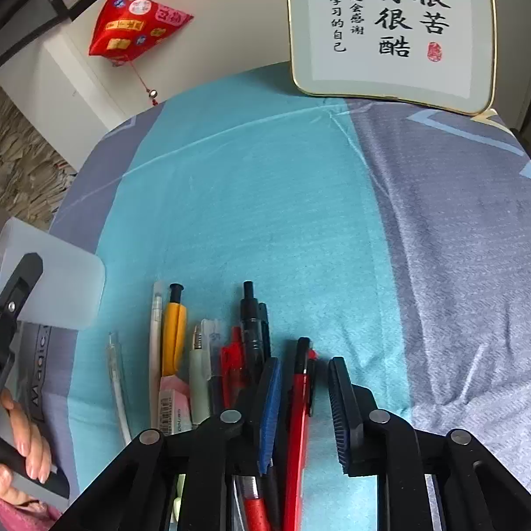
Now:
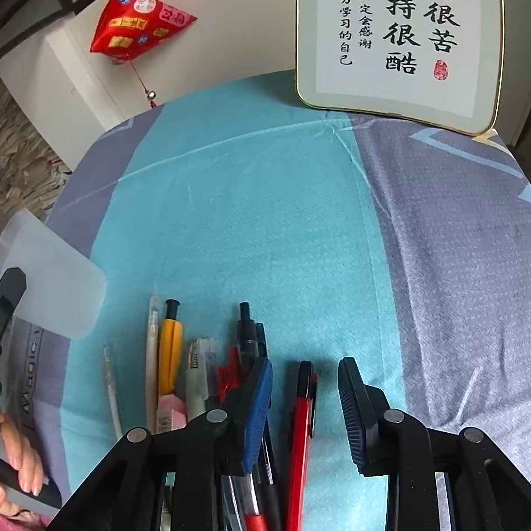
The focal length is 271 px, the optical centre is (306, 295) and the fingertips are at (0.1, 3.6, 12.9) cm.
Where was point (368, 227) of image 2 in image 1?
[367, 206]
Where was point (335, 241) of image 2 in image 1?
[333, 220]
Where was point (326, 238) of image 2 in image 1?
[324, 218]
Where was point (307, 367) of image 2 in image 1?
[305, 344]
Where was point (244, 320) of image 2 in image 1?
[247, 298]
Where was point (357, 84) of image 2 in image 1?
[352, 69]
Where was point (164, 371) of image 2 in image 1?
[168, 354]
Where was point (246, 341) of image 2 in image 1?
[249, 319]
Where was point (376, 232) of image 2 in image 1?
[374, 211]
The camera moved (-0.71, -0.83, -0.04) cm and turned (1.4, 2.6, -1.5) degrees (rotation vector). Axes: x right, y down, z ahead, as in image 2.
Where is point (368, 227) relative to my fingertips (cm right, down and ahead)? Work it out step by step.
Same point in image 1: (367, 206)
Lens distortion: too large to triangulate
Depth by eye ~ 16.2 cm
Right of the camera ~ 3.9 cm
Down from the camera ~ -4.2 cm
Offset = (right, down, depth) - fingertips = (3.9, -4.2, 16.2) - (0.1, 3.6, 12.9) = (3.8, -7.8, 3.3) cm
Would the fingertips close on that exact spot? no
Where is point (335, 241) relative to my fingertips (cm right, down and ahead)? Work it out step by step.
Same point in image 1: (333, 220)
Lens distortion: too large to triangulate
Depth by eye ~ 16.2 cm
Right of the camera = (x - centre x) * depth / focal length = (335 - 306) * 16.2 / 271 = 1.7 cm
Down from the camera = (y - centre y) * depth / focal length = (241 - 295) * 16.2 / 271 = -3.2 cm
Offset = (right, down, depth) - fingertips = (1.7, -3.2, 16.2) - (0.1, 3.6, 12.9) = (1.6, -6.8, 3.3) cm
Would the fingertips close on that exact spot? no
